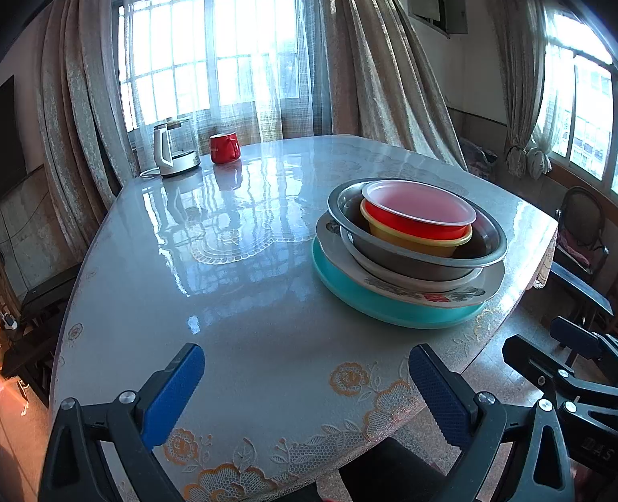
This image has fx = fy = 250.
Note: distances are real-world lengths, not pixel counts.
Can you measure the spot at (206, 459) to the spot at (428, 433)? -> 92.7 centimeters.
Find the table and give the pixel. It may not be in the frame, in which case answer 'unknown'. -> (244, 297)
